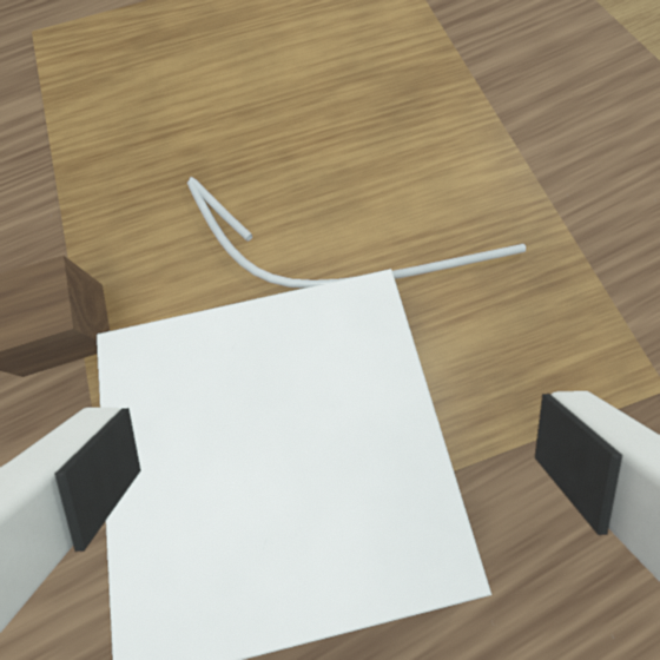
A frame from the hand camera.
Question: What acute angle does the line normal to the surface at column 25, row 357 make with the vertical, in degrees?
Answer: 90

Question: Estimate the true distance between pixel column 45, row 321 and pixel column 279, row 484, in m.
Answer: 0.15

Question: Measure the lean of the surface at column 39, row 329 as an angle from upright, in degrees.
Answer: 90

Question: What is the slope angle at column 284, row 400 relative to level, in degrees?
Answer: 0

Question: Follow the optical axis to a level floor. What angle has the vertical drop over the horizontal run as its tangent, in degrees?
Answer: 72

